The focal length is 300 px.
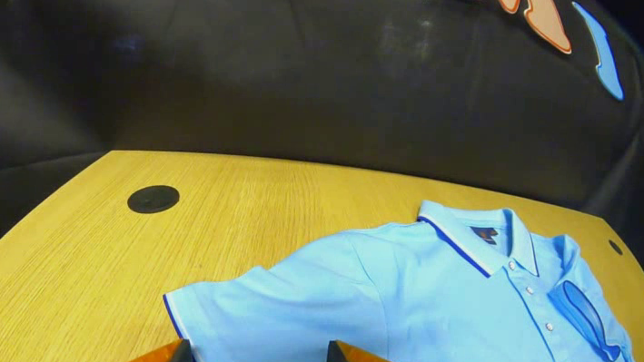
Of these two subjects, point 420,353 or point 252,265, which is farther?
point 252,265

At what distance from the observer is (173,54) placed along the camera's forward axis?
0.278 meters

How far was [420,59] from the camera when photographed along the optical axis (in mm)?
316

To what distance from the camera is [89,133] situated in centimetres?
30.4

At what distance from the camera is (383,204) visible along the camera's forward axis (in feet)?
1.030

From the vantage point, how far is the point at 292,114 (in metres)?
0.343

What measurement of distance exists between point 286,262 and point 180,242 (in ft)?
0.274

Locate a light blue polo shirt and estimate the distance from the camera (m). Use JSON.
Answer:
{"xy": [407, 303], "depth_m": 0.176}

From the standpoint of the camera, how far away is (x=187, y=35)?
0.269 metres

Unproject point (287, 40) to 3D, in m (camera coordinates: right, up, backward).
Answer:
(-0.029, 0.182, -0.292)

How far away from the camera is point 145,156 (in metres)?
0.336

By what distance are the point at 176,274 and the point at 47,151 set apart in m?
0.347

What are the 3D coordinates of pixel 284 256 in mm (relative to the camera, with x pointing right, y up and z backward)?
(-27, -63, -205)

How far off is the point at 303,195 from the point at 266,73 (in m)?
0.164

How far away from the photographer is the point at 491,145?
15.21 inches

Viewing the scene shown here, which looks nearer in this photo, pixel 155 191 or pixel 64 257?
pixel 64 257

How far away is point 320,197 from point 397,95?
6.90 inches

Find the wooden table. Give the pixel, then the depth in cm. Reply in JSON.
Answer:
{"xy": [80, 276], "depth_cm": 13.5}

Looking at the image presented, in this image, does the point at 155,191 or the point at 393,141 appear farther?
the point at 393,141
